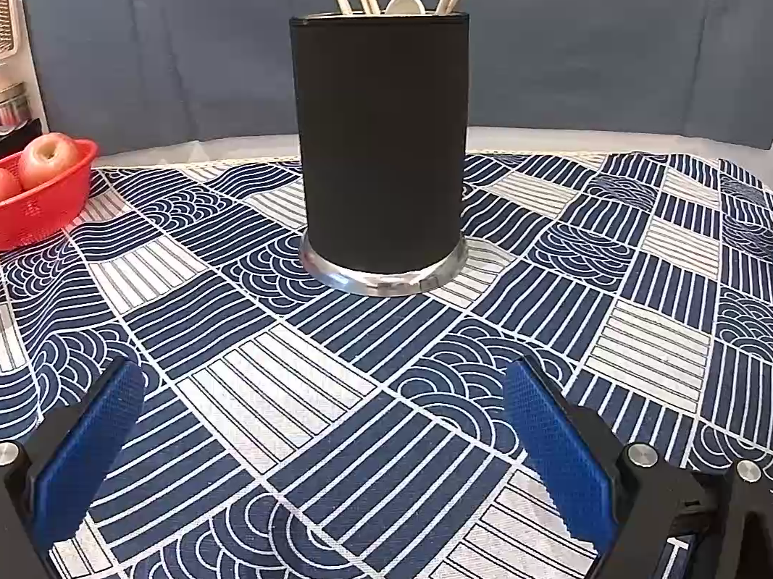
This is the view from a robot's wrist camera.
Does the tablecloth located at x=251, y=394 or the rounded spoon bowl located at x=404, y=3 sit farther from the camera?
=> The rounded spoon bowl sits farther back.
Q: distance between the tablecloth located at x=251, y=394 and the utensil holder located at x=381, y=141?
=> Around 0.145 meters.
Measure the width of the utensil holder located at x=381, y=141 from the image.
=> Maybe 0.096 meters.
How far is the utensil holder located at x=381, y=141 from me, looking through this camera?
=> Depth: 0.229 meters.
